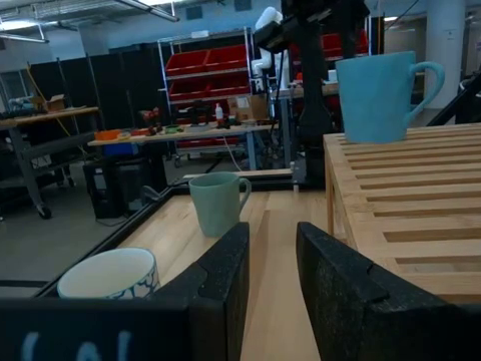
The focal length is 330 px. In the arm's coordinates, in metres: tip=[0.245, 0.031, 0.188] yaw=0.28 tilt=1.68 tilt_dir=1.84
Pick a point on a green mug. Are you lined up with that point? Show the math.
Green mug: at (213, 187)
Where the gripper would land if lowered straight down: (286, 334)
Offset right in the picture ≈ -0.077 m
Offset up in the picture ≈ 0.422 m
Picture right, in the arm's axes = (cos(yaw), sin(yaw)) = (cos(0.28), sin(0.28)) = (0.961, 0.276)
Picture up, in the arm's axes = (-sin(yaw), cos(yaw)) = (-0.276, 0.961)
Move = offset right × picture right + offset up × picture up = -0.077 × (0.961, 0.276) + 0.422 × (-0.276, 0.961) = (-0.190, 0.384) m
Target = tip + move = (0.245, 0.031) + (-0.190, 0.384) = (0.055, 0.415) m
Distance to move = √((-0.190)² + 0.384²) = 0.428 m
Lined up (within 0.02 m)? 0.428 ≥ 0.02, so no
